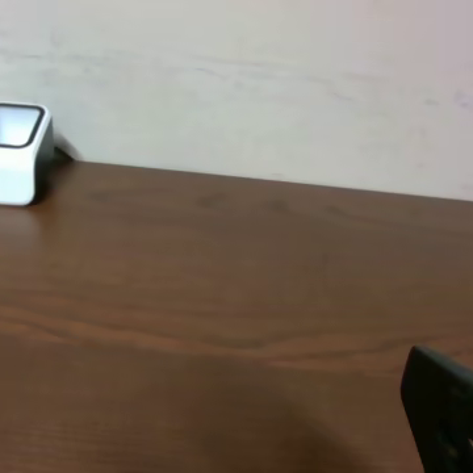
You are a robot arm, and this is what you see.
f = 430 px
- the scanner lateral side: left
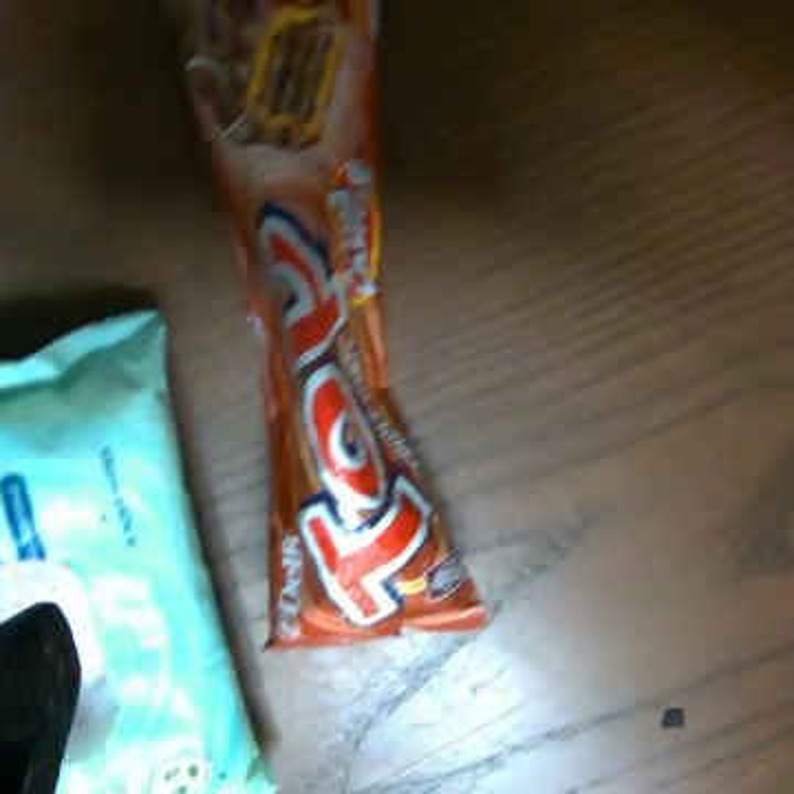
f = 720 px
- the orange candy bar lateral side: left
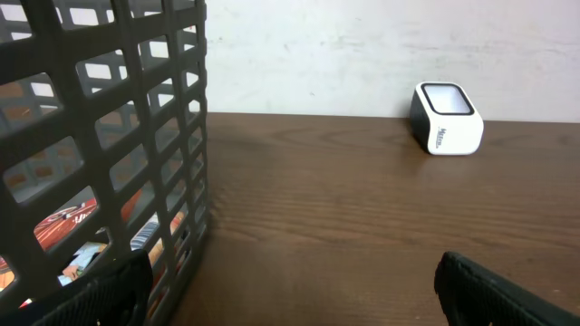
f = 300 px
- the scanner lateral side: right
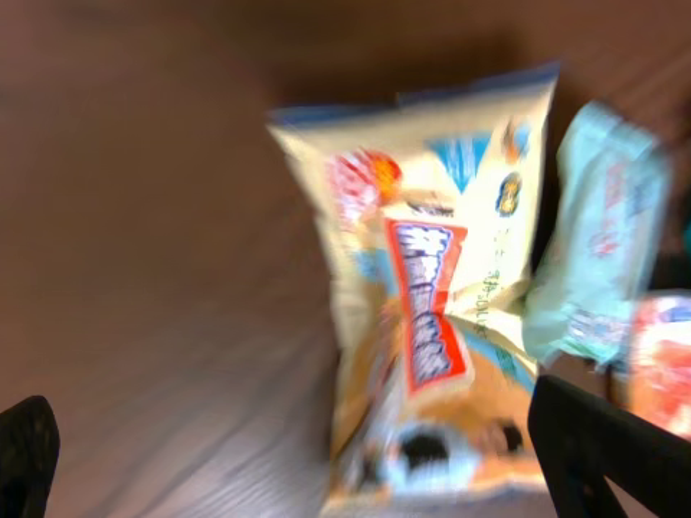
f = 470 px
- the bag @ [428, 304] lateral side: right
